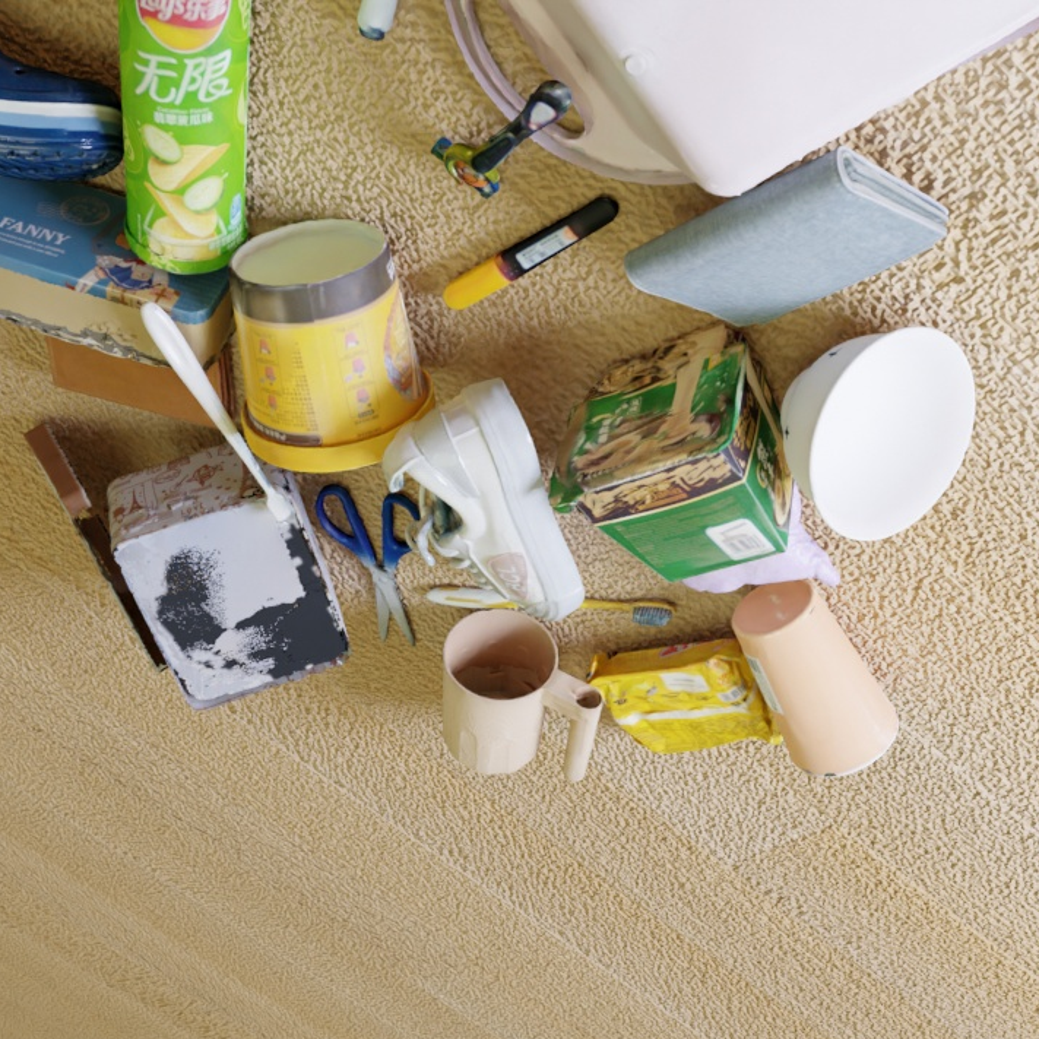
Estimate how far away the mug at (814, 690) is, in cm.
89.4
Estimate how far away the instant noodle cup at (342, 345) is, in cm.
79.3
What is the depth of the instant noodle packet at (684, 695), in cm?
96.8
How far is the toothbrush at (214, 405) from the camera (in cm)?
82.1
